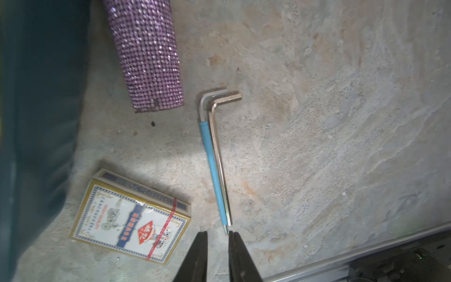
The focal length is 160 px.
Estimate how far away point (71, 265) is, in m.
0.160
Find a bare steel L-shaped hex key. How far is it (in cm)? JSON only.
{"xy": [234, 97], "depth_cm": 13.8}
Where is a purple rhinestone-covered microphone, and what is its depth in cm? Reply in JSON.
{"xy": [140, 20], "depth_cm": 8.6}
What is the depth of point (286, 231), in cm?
19.8
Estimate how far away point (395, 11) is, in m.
0.143
